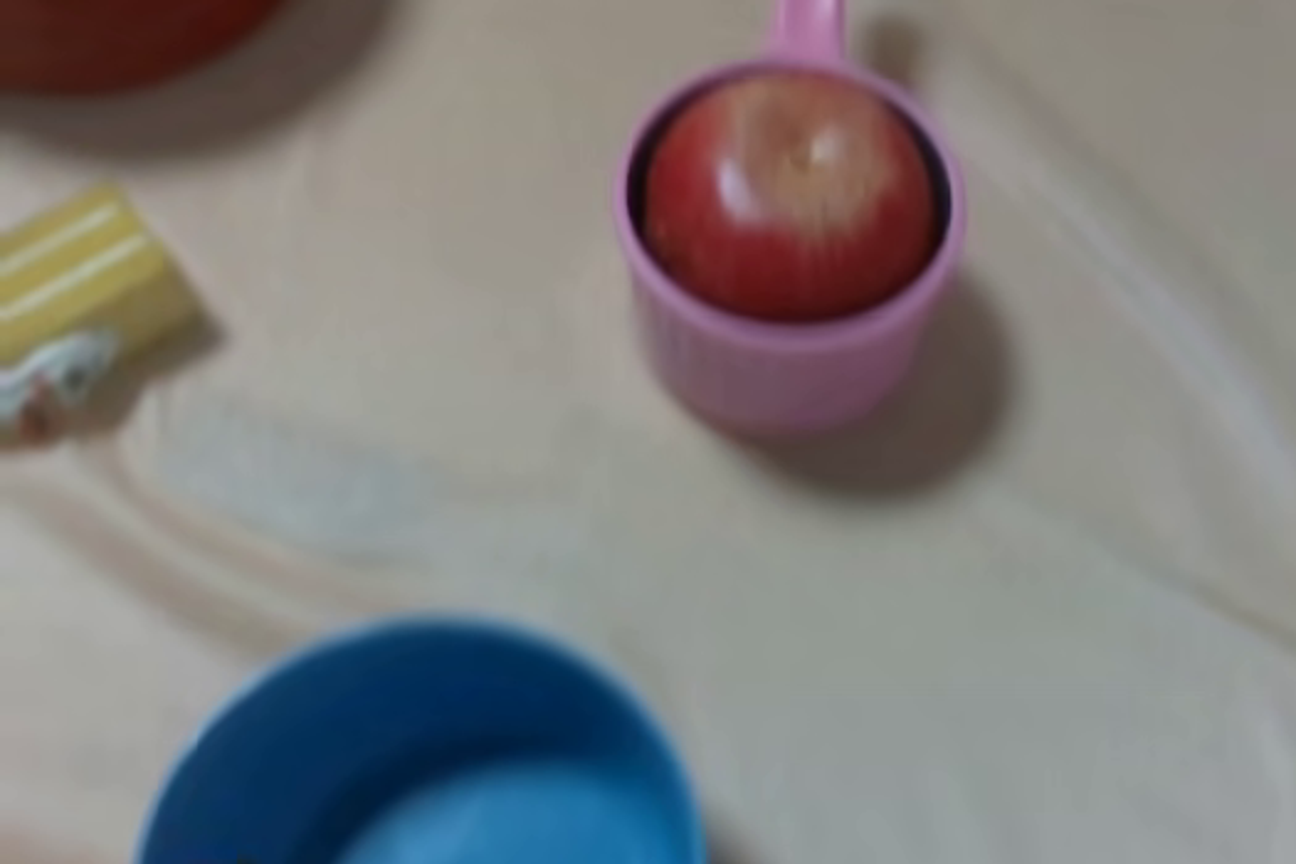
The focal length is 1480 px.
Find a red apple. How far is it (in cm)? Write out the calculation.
Position in the image: (786, 198)
Edges: (645, 195), (931, 195)
Apparent size = 931 − 645 = 286 px
Physical size ≈ 7.0 cm
Depth = focal length × physical size ÷ apparent size = 1480 × 7.0 ÷ 286 = 36.2 cm
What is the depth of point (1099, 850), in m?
0.358
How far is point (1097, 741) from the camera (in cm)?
36.8
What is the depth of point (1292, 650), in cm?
38.0
